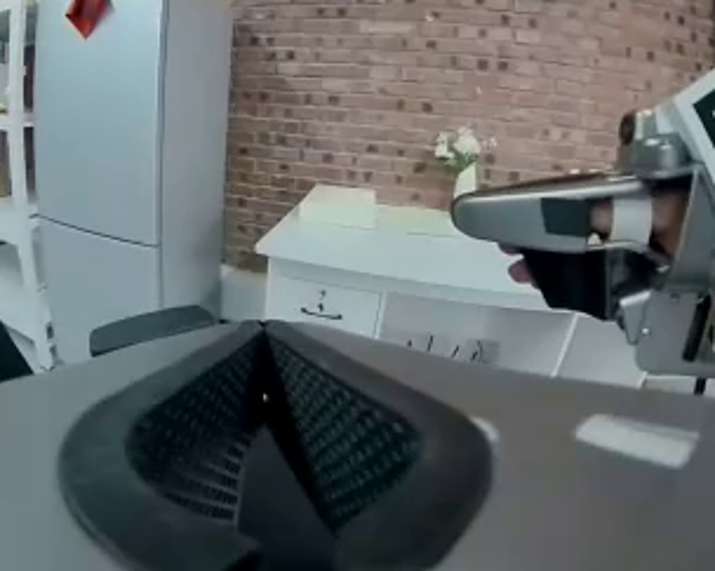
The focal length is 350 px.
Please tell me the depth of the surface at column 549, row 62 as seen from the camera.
115.4 centimetres
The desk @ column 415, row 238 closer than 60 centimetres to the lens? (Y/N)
N
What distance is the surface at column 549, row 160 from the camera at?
132.9 centimetres
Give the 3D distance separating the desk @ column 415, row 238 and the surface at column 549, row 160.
68.7 centimetres
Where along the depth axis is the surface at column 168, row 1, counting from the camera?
63.1 centimetres
